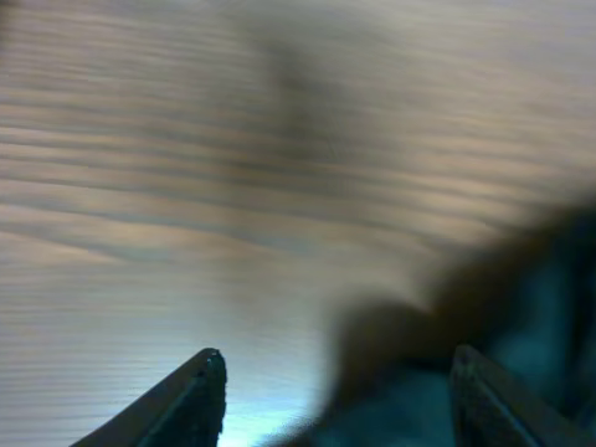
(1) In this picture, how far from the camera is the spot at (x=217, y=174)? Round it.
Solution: 23 centimeters
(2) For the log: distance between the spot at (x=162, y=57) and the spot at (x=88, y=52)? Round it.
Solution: 4 centimeters
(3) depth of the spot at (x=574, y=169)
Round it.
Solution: 25 centimeters
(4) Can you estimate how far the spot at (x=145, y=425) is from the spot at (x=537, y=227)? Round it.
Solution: 25 centimeters
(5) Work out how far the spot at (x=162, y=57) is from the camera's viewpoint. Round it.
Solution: 24 centimeters
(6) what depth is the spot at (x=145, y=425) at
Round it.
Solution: 7 centimeters
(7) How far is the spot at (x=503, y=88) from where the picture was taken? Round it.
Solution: 26 centimeters
